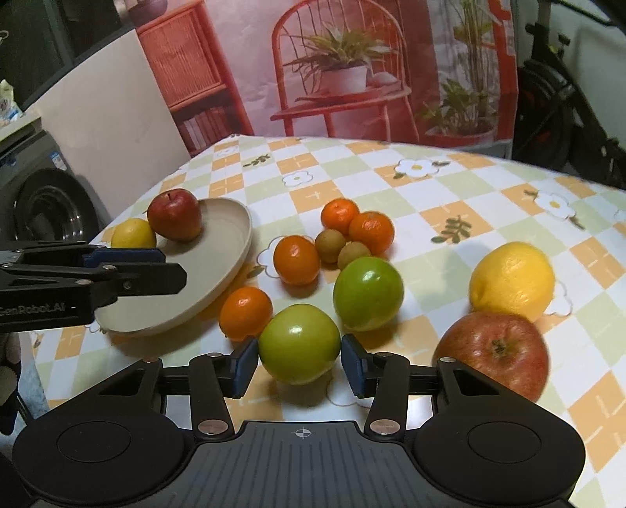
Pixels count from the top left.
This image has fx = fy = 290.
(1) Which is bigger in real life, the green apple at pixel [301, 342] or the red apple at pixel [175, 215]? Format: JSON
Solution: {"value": "red apple"}
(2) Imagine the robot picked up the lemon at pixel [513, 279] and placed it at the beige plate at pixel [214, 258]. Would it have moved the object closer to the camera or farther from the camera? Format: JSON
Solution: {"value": "farther"}
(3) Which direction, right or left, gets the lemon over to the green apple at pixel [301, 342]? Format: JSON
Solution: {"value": "left"}
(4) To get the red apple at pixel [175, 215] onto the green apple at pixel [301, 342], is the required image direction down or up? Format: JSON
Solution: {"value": "down"}
